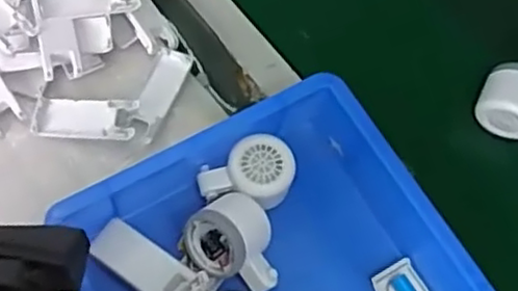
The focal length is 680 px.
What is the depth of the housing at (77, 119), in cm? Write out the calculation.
Edges: (33, 118), (136, 121)
Real span ≈ 10.2 cm
Span in the image = √((136 - 33)² + (121 - 118)²) = 103 px
Distance from the camera = focal length × real span / span in the image = 680 × 10.2 / 103 = 67.3 cm
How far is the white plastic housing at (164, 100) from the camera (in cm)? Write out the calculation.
Edges: (186, 53), (143, 138)
Real span ≈ 9.4 cm
Span in the image = √((186 - 143)² + (138 - 53)²) = 95 px
Distance from the camera = focal length × real span / span in the image = 680 × 9.4 / 95 = 67.3 cm
